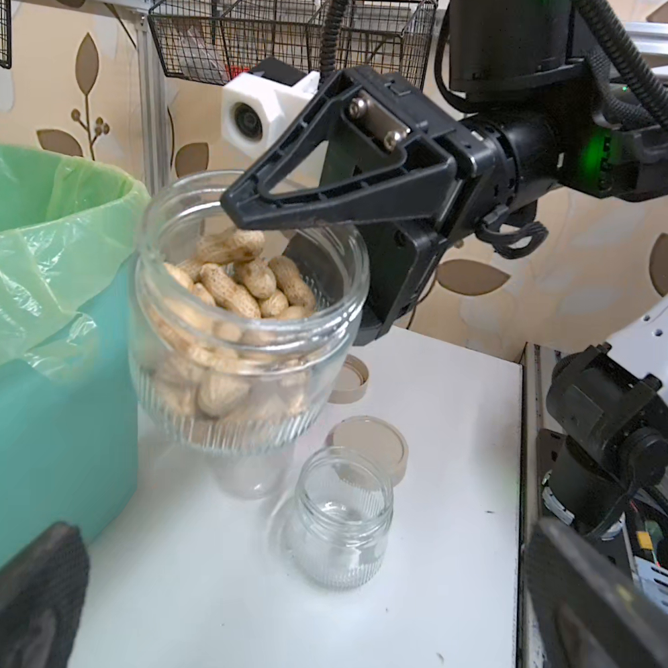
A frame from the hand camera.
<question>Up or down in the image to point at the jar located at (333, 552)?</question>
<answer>Down.</answer>
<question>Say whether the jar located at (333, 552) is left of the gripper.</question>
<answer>No.</answer>
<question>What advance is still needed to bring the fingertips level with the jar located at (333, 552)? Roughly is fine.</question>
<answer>154 mm.</answer>
